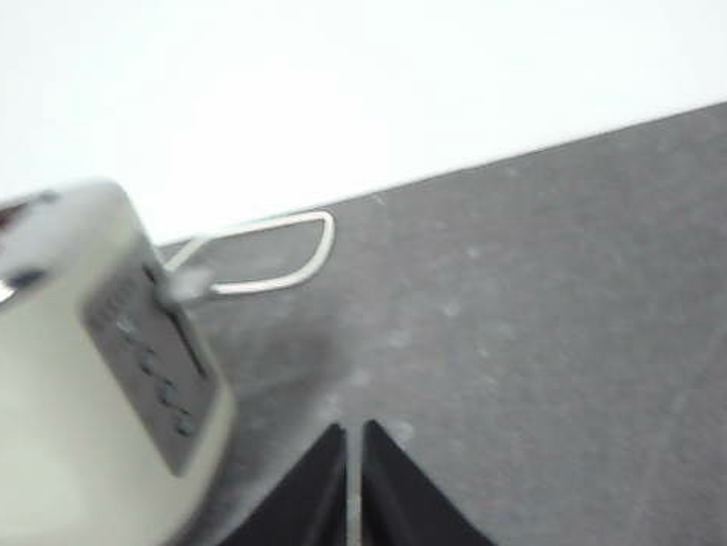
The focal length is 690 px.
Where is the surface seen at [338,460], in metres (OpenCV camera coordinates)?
(-0.004, 0.029, 0.106)

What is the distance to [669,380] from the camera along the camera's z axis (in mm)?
381

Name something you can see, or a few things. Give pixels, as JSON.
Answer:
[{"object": "white cord", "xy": [271, 285]}]

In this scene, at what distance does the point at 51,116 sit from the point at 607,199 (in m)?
0.608

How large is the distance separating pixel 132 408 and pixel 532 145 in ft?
1.735

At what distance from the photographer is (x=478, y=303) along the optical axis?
0.511m

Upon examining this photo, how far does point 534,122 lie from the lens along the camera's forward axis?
72.2 cm

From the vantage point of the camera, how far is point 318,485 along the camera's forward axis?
0.313ft

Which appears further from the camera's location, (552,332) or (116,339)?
(552,332)

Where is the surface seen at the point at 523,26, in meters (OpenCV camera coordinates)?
(0.154, -0.238, 0.676)

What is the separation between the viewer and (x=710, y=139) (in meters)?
0.632

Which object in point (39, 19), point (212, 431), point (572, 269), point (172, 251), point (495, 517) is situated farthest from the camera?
point (172, 251)

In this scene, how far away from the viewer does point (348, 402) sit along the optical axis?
0.454 metres

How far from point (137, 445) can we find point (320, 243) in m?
0.381

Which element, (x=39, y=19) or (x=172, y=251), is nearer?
(x=39, y=19)

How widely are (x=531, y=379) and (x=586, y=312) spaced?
72mm

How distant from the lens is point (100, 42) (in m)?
0.737

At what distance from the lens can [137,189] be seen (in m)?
0.825
